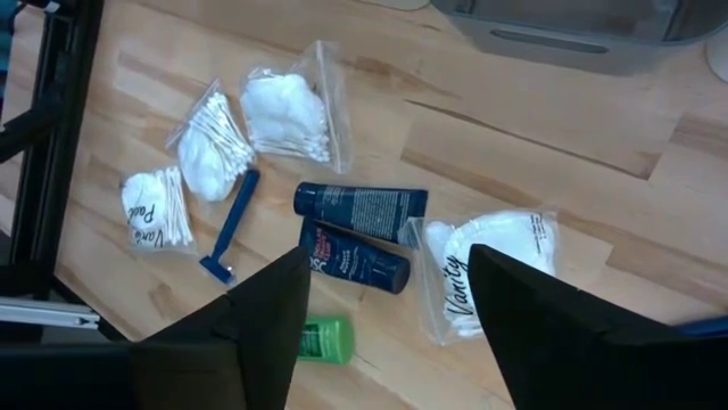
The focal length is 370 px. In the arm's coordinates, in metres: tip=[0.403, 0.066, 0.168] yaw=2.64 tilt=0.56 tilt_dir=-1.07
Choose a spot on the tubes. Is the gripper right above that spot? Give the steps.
Tubes: at (355, 259)
Spot straight below the gripper: (487, 217)
Offset right in the image ~ -0.097 m
Offset up in the image ~ -0.037 m
Image right, in the arm's axes = (cos(yaw), sin(yaw)) = (cos(2.64), sin(2.64)) = (-0.877, 0.481)
Image up, in the arm's axes = (-sin(yaw), cos(yaw)) = (-0.481, -0.877)
Move = offset right * image right + offset up * image up = -0.097 * (-0.877, 0.481) + (-0.037) * (-0.481, -0.877) = (0.103, -0.014) m
New position = tip + move = (0.403, 0.066) + (0.103, -0.014) = (0.506, 0.052) m
Length of the move = sqrt(0.103**2 + (-0.014)**2) = 0.104 m
Lined up (within 0.02 m)? 0.104 >= 0.02, so no
